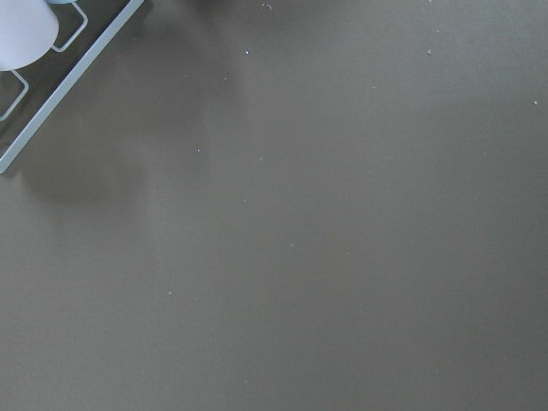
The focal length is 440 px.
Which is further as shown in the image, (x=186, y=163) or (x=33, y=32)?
(x=186, y=163)

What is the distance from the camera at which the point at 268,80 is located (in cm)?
43.8

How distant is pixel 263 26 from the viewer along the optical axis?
17.67 inches

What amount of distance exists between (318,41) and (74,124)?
10.09 inches

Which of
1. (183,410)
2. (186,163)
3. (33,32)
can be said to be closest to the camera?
(33,32)

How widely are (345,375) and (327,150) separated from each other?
0.206 meters

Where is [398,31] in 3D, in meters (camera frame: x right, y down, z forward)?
(0.127, -0.176, 0.443)

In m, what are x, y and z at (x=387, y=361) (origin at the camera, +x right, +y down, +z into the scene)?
(0.100, 0.137, 0.386)

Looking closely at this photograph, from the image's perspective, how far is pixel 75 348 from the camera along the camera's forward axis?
0.397m

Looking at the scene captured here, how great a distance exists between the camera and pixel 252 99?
43.5 cm

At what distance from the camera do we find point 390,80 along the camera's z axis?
43.3 cm

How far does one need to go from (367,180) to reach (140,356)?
0.261 m

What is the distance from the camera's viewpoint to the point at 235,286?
40.2cm

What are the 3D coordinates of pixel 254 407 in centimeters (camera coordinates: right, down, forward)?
(-1.7, 17.5, 38.3)

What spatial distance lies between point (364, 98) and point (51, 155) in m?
0.310

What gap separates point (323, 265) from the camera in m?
0.403

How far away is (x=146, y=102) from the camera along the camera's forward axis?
0.438 m

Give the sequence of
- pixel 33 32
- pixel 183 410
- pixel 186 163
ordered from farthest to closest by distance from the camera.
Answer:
pixel 186 163 → pixel 183 410 → pixel 33 32

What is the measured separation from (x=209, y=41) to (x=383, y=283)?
11.56 inches

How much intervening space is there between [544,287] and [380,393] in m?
0.177

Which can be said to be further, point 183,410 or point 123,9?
point 123,9

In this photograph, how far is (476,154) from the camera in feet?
1.366
